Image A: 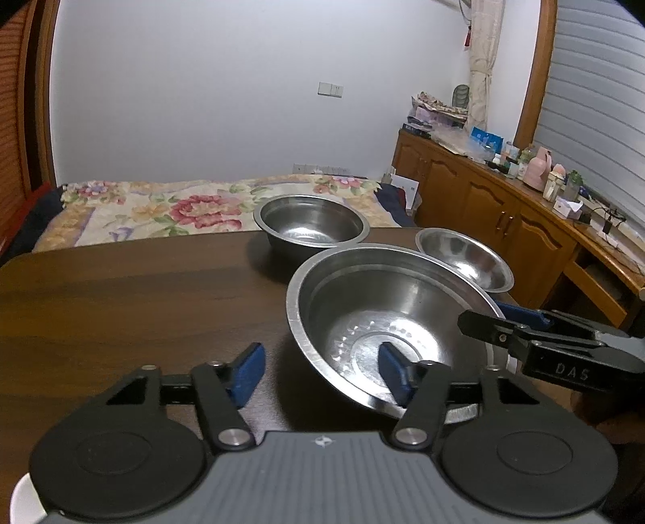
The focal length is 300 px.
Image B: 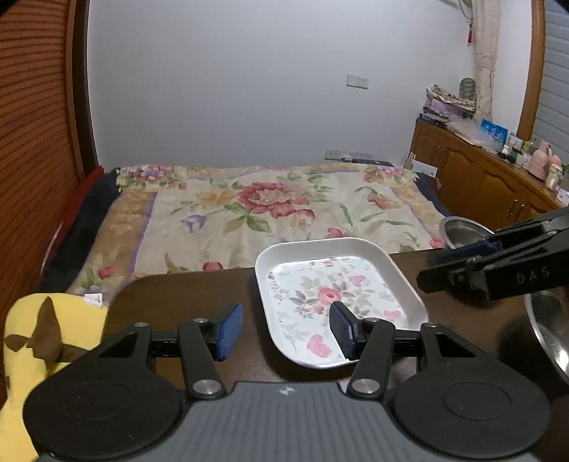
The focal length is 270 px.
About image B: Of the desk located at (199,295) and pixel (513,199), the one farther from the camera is pixel (513,199).
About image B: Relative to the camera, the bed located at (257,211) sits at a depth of 0.89 meters.
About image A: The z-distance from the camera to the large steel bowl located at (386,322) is 0.25 meters.
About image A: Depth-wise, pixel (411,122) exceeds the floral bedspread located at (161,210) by 0.98 meters.
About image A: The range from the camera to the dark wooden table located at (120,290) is 0.25 meters.
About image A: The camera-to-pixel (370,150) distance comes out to 2.06 meters.
